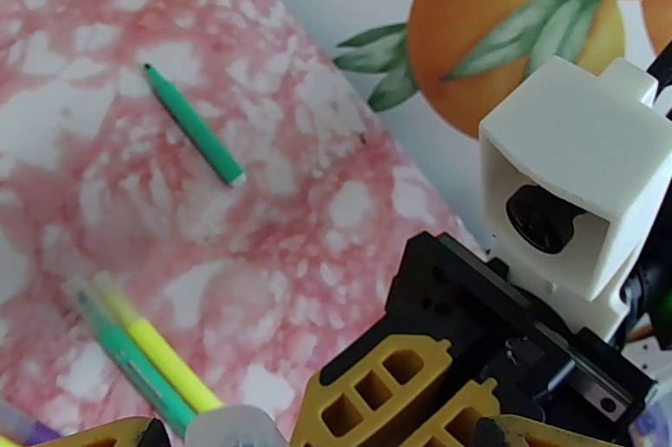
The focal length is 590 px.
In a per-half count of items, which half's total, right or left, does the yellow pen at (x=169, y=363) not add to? right
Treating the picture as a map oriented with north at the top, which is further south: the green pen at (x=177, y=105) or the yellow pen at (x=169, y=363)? the yellow pen
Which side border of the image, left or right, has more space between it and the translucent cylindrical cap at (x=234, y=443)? right
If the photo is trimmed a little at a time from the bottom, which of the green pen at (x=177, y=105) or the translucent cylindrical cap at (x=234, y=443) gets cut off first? the translucent cylindrical cap
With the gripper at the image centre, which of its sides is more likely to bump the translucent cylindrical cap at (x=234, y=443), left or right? left
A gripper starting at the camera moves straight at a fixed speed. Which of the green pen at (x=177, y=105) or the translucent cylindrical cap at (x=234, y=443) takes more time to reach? the green pen
